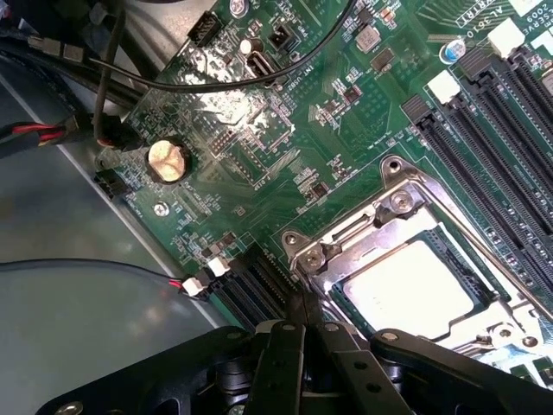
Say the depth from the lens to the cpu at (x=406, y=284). 14 cm
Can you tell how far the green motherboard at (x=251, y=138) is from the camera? 15 cm
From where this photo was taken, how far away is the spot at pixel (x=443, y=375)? 9 cm
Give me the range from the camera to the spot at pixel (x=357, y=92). 13 cm
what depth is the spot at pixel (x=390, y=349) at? 10 cm
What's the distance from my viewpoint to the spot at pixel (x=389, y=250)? 14 cm
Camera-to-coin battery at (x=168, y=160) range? 16 cm
